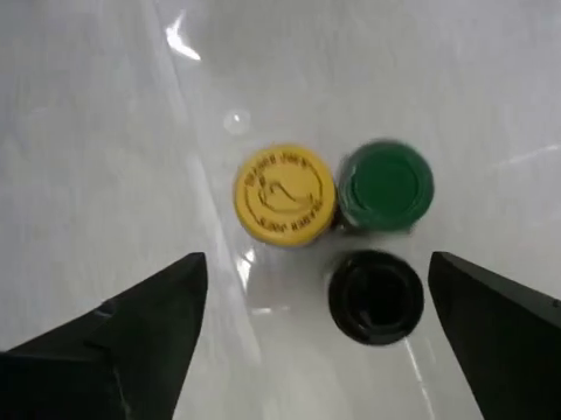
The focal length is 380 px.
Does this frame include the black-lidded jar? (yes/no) Yes.
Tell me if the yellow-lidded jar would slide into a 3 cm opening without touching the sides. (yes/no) No.
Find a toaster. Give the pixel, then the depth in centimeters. I can't tell, because I don't see any toaster.
